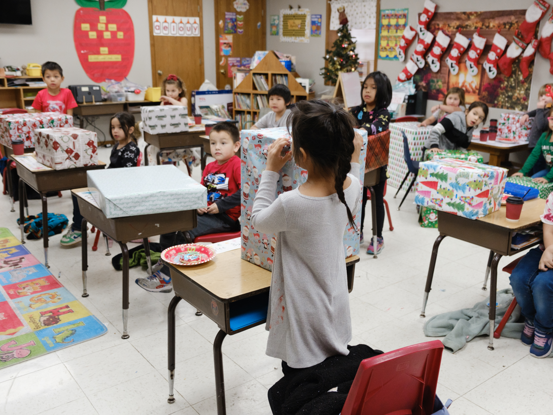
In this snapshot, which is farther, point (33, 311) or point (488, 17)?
point (488, 17)

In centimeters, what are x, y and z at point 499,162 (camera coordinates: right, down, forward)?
(232, -47, 514)

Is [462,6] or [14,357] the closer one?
[14,357]

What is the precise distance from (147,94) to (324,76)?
2.88 meters

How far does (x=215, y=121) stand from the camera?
19.0 feet

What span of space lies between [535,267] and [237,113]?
627 centimetres

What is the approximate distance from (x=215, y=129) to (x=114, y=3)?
5.95 m

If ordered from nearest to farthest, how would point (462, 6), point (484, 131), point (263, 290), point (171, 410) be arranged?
point (263, 290)
point (171, 410)
point (484, 131)
point (462, 6)

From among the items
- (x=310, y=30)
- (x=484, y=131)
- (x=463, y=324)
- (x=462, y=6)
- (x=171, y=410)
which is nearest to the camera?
(x=171, y=410)

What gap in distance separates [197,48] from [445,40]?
4565 mm

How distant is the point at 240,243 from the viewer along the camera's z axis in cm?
214

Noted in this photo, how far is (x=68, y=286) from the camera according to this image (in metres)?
3.30

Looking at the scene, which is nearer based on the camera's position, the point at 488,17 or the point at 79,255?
the point at 79,255

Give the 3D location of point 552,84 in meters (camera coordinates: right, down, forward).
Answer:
(3.01, -1.34, 5.36)

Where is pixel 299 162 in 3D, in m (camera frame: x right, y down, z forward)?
(0.07, -0.13, 1.49)

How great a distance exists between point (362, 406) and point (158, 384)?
1.37 metres

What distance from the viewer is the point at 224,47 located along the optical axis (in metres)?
9.40

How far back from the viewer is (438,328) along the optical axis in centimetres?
277

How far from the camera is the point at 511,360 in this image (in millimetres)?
2507

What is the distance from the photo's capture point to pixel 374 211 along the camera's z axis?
376cm

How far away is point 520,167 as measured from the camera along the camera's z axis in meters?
5.85

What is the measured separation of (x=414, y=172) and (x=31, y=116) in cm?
357

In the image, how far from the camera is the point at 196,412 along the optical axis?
2136 millimetres
